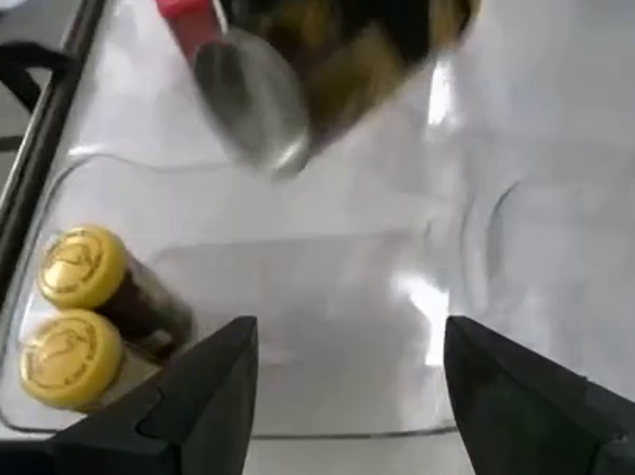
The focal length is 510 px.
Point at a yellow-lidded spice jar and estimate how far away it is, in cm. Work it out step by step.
Location: (82, 372)
Opposite edges: (47, 403), (115, 330)
Span in the image = √((115 - 47)² + (403 - 330)²) = 100 px
Physical span ≈ 4.6 cm
Depth = focal length × physical span / span in the image = 510 × 4.6 / 100 = 23.5 cm
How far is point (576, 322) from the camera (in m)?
0.319
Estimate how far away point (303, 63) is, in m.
0.149
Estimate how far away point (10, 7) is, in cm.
214.5
